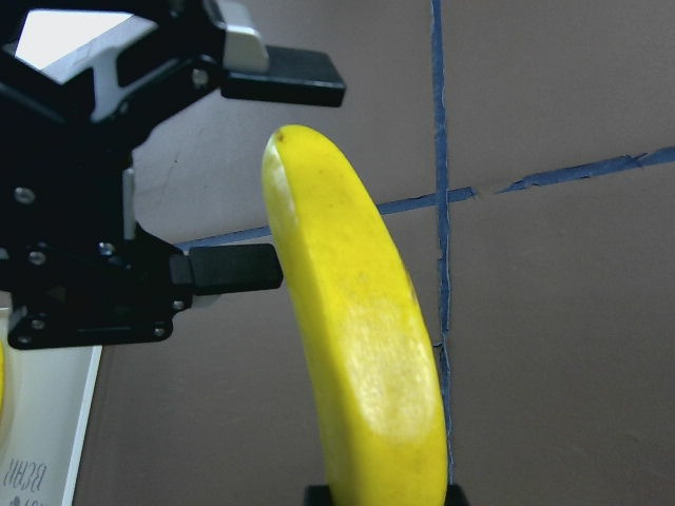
- which one closer to camera, the surface at (305, 115) or the surface at (55, 127)?
A. the surface at (305, 115)
B. the surface at (55, 127)
- B
- which one closer to camera, the surface at (658, 302) or the surface at (269, 66)?
A. the surface at (269, 66)
B. the surface at (658, 302)
- A
- which one closer to camera, the surface at (340, 407) or the surface at (400, 98)?
A. the surface at (340, 407)
B. the surface at (400, 98)
- A
- Is the surface at (344, 317) in excess of 6 centimeters from the lens?
A. No
B. Yes
- B
- If you measured straight from the surface at (658, 302) to the surface at (269, 66) with a ruler, what would you get?
A. 17 centimeters
B. 26 centimeters
- B
- Length of the straight line joining the surface at (55, 127) and the surface at (400, 98)?
A. 10 centimeters
B. 18 centimeters
C. 33 centimeters
D. 6 centimeters
- C
